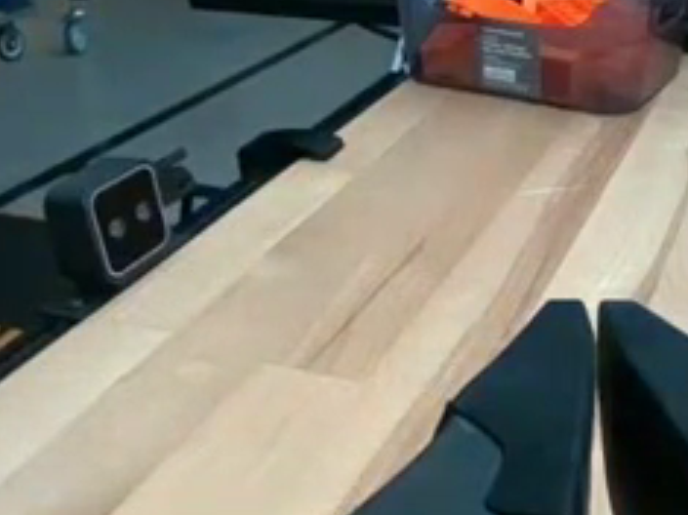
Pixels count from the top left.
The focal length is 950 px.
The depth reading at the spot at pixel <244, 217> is 51.7 cm.
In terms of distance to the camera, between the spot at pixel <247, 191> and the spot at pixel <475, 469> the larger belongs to the spot at pixel <247, 191>.
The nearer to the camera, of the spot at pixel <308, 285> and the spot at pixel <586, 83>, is the spot at pixel <308, 285>.
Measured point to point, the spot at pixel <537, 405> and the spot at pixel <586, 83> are 56.2 cm apart.
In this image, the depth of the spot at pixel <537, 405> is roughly 7.7 cm.
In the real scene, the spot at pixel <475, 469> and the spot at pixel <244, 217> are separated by 45.5 cm, point to point.
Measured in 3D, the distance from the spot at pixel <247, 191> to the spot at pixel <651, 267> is 23.0 cm.
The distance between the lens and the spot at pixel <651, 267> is 43.5 cm.
